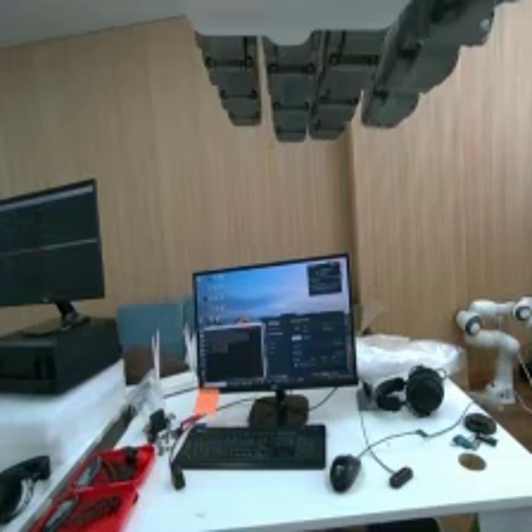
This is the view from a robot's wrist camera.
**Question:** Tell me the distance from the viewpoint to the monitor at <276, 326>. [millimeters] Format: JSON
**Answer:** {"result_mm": 1093}

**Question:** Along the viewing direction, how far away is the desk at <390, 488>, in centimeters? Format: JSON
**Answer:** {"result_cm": 76.9}

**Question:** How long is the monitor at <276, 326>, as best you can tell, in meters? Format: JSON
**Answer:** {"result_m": 0.535}

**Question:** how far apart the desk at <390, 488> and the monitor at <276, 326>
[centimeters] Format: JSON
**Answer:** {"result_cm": 48.5}

